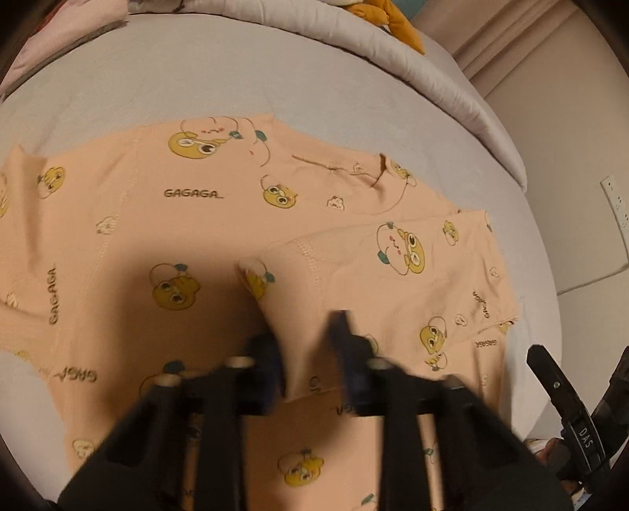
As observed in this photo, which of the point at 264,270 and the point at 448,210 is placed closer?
the point at 264,270

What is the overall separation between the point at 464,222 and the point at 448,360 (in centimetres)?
15.8

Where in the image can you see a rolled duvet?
(393, 51)

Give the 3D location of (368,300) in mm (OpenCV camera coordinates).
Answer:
(33, 26, 144)

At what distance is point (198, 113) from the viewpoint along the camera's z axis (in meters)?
0.15

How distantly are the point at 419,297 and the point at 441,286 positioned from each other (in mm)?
33

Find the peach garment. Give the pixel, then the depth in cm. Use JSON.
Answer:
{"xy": [220, 220], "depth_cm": 12.2}

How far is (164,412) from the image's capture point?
0.163 feet

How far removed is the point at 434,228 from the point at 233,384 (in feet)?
0.67

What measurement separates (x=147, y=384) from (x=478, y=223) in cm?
34.2

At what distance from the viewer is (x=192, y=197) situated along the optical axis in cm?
11.9

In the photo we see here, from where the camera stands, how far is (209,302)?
105mm

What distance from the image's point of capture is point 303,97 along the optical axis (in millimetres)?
208

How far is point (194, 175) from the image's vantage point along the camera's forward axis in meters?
0.12

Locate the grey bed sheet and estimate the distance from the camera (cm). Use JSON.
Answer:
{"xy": [165, 83], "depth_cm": 14.3}

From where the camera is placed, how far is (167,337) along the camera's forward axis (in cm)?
8.9

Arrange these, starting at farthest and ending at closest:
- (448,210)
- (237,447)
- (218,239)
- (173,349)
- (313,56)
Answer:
(313,56) → (448,210) → (218,239) → (173,349) → (237,447)

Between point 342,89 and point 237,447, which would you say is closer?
point 237,447

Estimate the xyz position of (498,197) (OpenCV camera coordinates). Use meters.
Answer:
(0.373, -0.124, 0.376)

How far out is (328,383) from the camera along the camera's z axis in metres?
0.11
